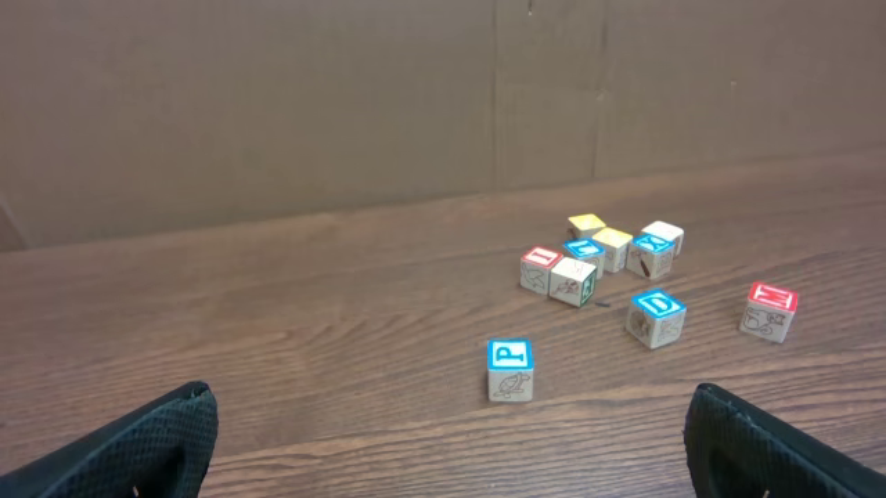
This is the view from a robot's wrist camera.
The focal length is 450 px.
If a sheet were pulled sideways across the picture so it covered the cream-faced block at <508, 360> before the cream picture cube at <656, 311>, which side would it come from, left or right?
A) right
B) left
B) left
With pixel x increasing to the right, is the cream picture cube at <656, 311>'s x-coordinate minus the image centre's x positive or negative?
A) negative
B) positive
B) positive
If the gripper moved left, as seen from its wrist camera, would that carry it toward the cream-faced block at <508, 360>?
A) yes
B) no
B) no
